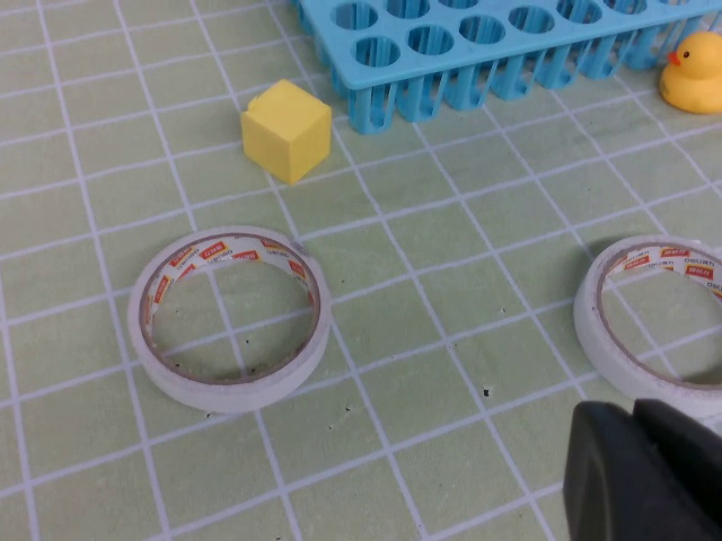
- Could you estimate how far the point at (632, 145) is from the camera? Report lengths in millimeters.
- About 460 millimeters.
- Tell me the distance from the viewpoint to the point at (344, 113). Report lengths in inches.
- I'd say 18 inches.
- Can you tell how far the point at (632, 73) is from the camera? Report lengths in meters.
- Roughly 0.51 meters from the viewpoint.
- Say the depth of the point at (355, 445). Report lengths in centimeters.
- Depth: 32 centimeters.
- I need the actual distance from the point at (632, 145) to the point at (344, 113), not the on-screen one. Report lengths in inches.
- Just about 8 inches.
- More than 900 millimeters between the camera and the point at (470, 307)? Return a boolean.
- false
